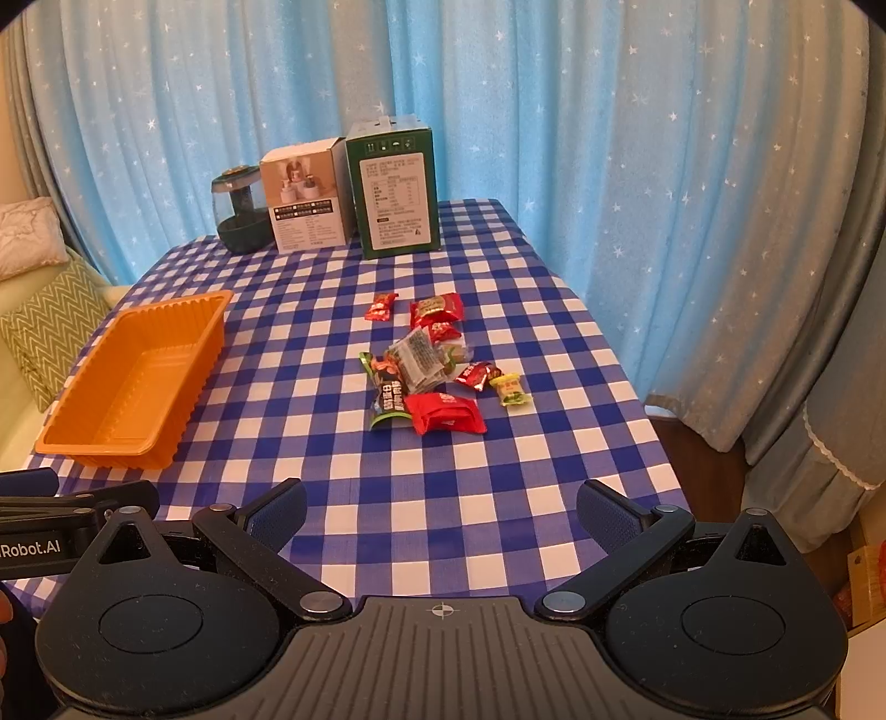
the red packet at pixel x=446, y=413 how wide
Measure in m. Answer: 0.033 m.
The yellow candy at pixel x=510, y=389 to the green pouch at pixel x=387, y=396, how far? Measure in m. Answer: 0.119 m.
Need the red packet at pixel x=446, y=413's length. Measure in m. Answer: 0.066 m.
